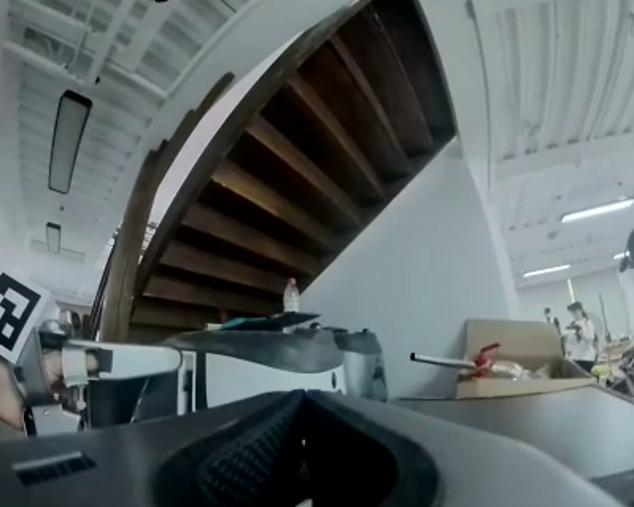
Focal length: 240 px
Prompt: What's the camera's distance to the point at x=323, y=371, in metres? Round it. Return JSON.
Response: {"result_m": 0.64}

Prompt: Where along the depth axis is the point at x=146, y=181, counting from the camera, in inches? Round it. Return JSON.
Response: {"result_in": 57}

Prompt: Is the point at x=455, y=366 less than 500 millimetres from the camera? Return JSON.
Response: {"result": false}

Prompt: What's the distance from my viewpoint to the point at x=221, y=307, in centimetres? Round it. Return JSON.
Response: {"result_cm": 165}

